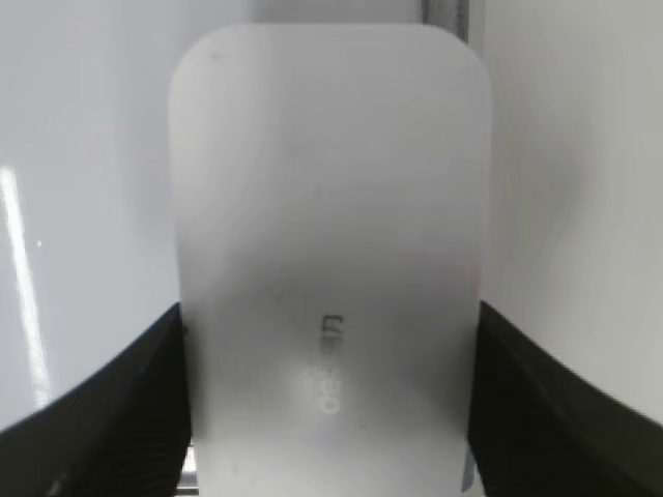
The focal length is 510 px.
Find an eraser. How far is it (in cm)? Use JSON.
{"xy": [328, 269], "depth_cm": 10.4}
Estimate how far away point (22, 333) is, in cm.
19.0
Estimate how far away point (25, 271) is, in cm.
18.5
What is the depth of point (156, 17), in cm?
16.6
